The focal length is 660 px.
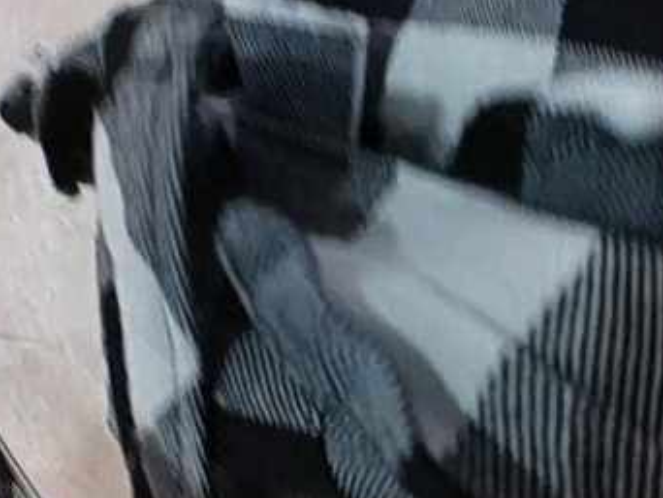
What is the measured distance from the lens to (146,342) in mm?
94

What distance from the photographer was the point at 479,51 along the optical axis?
0.111m

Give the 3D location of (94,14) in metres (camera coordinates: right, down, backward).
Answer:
(-0.103, -0.095, -0.256)

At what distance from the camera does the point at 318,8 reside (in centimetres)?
14.4

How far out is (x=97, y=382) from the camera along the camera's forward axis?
0.293 meters

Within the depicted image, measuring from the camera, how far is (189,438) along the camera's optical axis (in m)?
0.099

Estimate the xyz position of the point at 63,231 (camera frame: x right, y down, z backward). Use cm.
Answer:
(-12.6, -0.6, -29.4)

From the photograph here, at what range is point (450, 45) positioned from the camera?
0.115 m

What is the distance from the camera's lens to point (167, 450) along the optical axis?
10.2 centimetres

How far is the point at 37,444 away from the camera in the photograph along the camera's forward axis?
36.5cm

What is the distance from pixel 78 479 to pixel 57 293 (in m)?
0.106

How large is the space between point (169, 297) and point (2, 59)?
1.008 ft

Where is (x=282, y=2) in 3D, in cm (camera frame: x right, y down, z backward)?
(-1.3, -5.8, -15.1)

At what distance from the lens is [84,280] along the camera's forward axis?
0.937 ft
